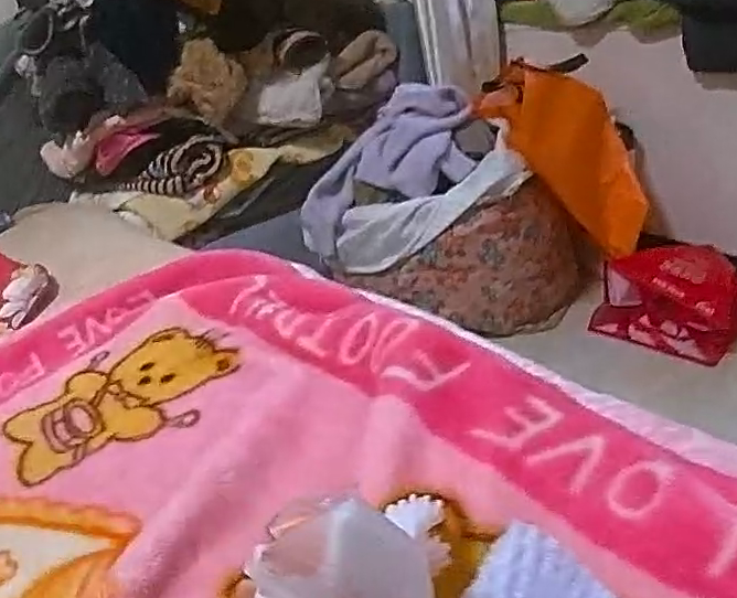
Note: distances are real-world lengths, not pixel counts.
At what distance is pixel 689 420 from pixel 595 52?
94.8 cm

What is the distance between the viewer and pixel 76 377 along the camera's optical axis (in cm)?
61.0

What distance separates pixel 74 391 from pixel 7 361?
0.150 meters

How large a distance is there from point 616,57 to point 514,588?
1588 mm

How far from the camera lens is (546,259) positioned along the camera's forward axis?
4.792ft

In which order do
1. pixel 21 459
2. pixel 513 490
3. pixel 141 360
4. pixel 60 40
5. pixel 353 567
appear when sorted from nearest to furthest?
pixel 353 567 < pixel 513 490 < pixel 21 459 < pixel 141 360 < pixel 60 40

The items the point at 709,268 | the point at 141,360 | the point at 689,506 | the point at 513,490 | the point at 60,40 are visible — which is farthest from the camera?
the point at 60,40

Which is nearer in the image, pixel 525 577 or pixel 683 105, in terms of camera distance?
pixel 525 577

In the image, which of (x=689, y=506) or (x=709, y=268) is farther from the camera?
(x=709, y=268)

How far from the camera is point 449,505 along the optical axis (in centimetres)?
32.5

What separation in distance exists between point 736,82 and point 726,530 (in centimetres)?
133.2

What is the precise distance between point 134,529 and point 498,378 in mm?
236

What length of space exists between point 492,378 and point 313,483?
4.89 inches

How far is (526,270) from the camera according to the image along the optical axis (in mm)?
1438

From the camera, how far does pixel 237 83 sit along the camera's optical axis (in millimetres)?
1587

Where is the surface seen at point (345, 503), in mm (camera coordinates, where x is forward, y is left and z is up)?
(173, 6, -54)

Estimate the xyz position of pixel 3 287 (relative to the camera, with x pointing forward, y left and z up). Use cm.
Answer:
(89.2, 52.8, 4.2)

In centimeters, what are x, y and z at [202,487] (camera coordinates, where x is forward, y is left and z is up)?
(36.4, 9.4, -10.4)

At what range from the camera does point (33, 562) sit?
1.166 ft

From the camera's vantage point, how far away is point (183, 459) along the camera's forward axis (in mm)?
424

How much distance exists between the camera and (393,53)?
177.3cm

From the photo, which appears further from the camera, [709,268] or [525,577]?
[709,268]

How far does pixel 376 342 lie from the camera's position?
1.545 ft
